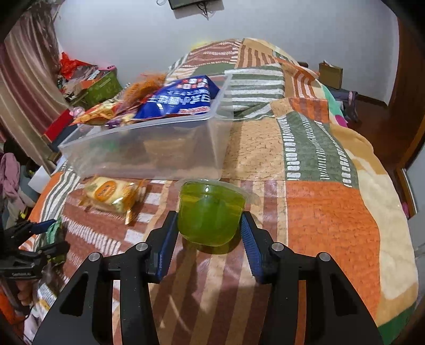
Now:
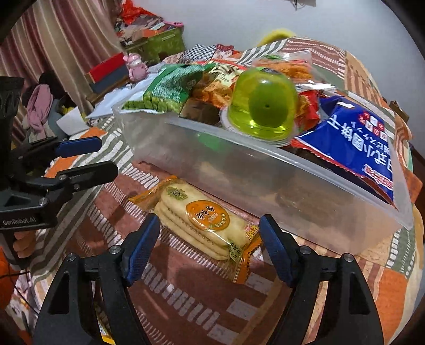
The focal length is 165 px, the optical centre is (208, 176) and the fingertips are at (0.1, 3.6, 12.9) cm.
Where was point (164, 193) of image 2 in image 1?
[87, 190]
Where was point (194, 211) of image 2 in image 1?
[98, 192]
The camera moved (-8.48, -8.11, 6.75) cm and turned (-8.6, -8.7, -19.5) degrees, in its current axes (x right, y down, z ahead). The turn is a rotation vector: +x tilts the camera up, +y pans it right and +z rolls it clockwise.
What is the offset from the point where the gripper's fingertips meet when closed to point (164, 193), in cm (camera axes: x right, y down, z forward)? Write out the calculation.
In image 1: (87, 190)
Lens distortion: too large to triangulate
Estimated depth: about 12.5 cm
Right of the camera = (x - centre x) * depth / focal length = (164 - 208) * 12.5 / 165 = -3.3 cm
Down from the camera = (y - centre y) * depth / focal length = (193 - 176) * 12.5 / 165 = 1.3 cm
From the fingertips = (right, down, depth) - fingertips = (-3.3, 1.3, 12.5) - (0.1, 3.6, 12.9) = (-3.4, -2.3, -0.4) cm
Between the fingers? no
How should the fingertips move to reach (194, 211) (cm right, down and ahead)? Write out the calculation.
In image 1: (98, 192)
Lens distortion: too large to triangulate
Estimated depth: about 11.2 cm
Right of the camera = (x - centre x) * depth / focal length = (194 - 208) * 11.2 / 165 = -1.0 cm
Down from the camera = (y - centre y) * depth / focal length = (211 - 176) * 11.2 / 165 = 2.4 cm
From the fingertips = (right, down, depth) - fingertips = (-1.0, 2.4, 11.2) - (0.1, 3.6, 12.9) = (-1.1, -1.2, -1.7) cm
Between the fingers? maybe
